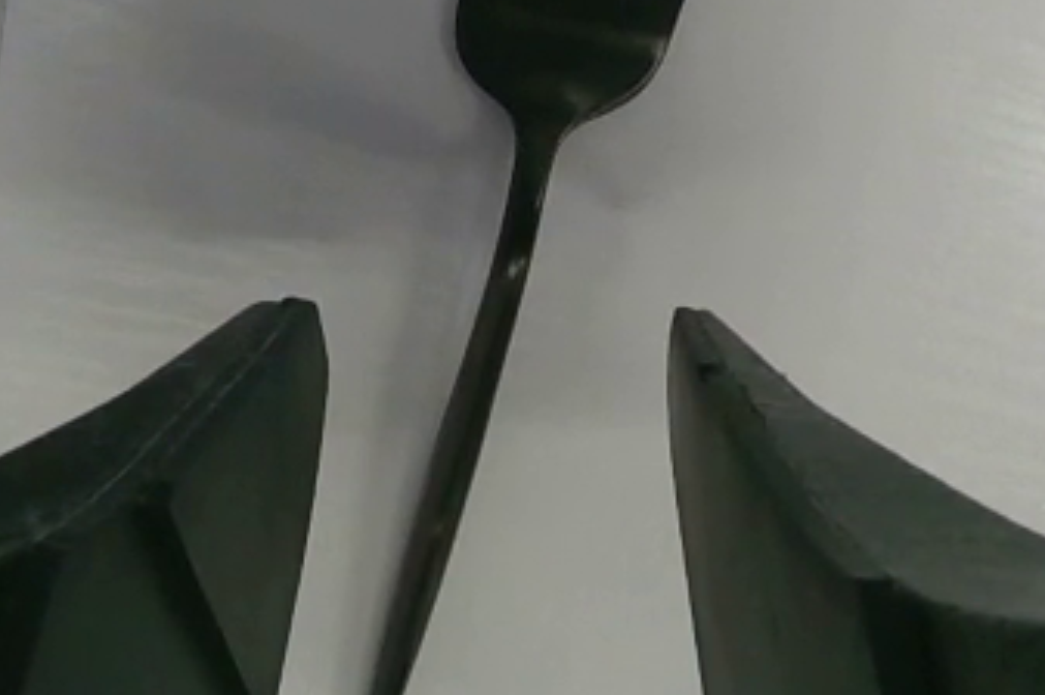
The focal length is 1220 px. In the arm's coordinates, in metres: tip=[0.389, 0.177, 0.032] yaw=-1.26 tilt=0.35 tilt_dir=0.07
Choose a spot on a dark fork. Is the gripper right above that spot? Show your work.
Dark fork: pixel (559, 41)
Where the gripper would land: (486, 260)
Error right in the picture ≈ 0.010 m
Error up in the picture ≈ 0.030 m
Picture right, in the arm's axes = (cos(yaw), sin(yaw)) = (cos(-1.26), sin(-1.26)) = (0.306, -0.952)
Picture up, in the arm's axes = (-sin(yaw), cos(yaw)) = (0.952, 0.306)
Move = error right * picture right + error up * picture up = 0.010 * (0.306, -0.952) + 0.030 * (0.952, 0.306) = (0.032, 0.000) m
New position = tip + move = (0.389, 0.177) + (0.032, 0.000) = (0.421, 0.177) m
Length of the move = sqrt(0.032^2 + 0.000^2) = 0.032 m
Lined up (within 0.02 m)? 0.032 >= 0.02, so no
